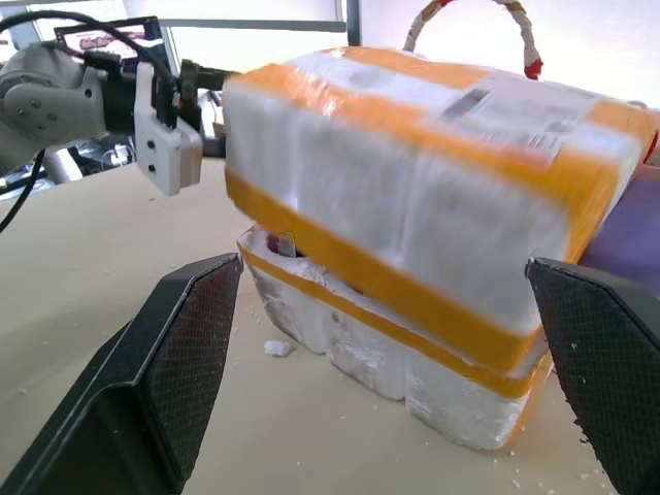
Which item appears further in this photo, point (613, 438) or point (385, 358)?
point (385, 358)

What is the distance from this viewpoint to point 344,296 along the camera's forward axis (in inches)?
10.91

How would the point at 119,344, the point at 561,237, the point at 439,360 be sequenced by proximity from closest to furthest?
the point at 119,344 → the point at 561,237 → the point at 439,360

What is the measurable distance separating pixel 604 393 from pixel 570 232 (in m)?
0.093

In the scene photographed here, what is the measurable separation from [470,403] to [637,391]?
19.7 cm

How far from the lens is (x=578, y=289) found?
3.24 inches

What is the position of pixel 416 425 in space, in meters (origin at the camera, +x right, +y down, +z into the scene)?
(0.069, 0.135, 0.307)

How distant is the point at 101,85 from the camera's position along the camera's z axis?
29.3 cm

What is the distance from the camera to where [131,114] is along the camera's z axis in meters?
0.301

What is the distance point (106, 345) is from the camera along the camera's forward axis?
64 millimetres

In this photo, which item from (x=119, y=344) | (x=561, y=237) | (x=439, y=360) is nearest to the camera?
(x=119, y=344)

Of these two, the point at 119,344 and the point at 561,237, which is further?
the point at 561,237

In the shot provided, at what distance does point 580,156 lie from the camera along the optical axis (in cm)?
15.4

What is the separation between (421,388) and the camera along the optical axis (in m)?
0.273

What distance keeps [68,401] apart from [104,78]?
30.3cm

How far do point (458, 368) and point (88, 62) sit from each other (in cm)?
32.5

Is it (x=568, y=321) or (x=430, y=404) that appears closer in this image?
(x=568, y=321)

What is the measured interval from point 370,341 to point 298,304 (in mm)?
72

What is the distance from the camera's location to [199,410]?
0.075m

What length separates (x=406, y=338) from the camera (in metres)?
0.252

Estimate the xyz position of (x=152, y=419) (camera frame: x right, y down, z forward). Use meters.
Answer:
(-0.026, 0.026, 0.060)

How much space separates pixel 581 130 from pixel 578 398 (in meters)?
0.135

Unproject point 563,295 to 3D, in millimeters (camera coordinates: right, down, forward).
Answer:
(52, 11, 88)
